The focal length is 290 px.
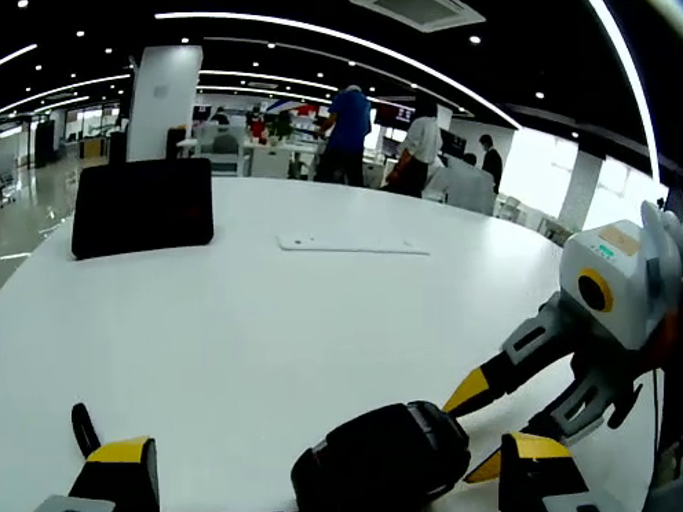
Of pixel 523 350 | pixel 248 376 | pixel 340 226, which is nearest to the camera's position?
pixel 523 350

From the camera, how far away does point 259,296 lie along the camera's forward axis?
1.014ft

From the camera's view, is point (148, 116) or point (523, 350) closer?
point (523, 350)

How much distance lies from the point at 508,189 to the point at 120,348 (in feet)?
22.411

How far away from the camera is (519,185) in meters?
5.319

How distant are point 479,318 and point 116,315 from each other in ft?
1.444

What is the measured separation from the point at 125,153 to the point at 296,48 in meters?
3.702

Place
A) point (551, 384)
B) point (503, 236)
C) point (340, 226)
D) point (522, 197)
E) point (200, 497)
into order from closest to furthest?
1. point (200, 497)
2. point (551, 384)
3. point (340, 226)
4. point (503, 236)
5. point (522, 197)

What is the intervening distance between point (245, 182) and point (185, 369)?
754 millimetres

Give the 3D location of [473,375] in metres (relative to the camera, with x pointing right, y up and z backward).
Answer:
(0.096, -0.083, -0.183)

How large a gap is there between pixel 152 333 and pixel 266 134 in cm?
350.7

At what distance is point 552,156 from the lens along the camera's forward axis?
4517 mm

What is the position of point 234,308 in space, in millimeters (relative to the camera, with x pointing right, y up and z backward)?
(-109, -52, -280)

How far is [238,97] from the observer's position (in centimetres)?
576.9

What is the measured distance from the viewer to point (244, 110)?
5594mm

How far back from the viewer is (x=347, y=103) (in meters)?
2.679

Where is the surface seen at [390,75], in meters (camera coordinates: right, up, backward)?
(0.972, 3.737, -5.099)

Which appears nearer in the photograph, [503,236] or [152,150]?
[503,236]

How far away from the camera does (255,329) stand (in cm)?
25.8

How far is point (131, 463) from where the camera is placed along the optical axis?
5.3cm

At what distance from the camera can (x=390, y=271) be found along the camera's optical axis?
0.445 m

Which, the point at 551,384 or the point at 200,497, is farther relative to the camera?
the point at 551,384

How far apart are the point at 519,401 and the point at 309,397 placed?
0.690 ft
